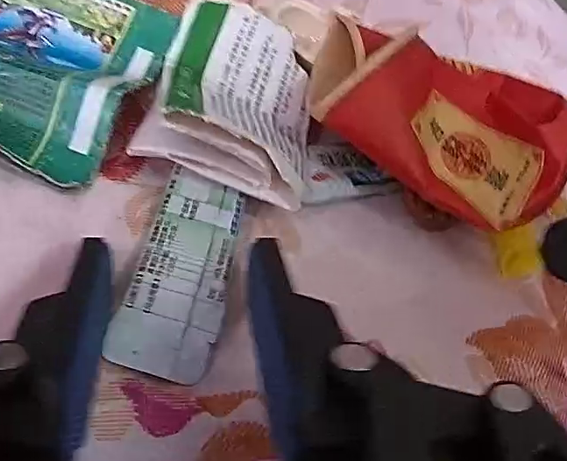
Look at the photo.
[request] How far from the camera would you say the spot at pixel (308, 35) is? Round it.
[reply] Roughly 0.18m.
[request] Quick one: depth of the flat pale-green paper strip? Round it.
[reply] The flat pale-green paper strip sits about 0.12m away.
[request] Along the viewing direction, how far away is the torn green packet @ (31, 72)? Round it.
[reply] That's 0.13m.
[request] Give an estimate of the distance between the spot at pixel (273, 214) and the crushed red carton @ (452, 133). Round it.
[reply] Just about 0.07m.
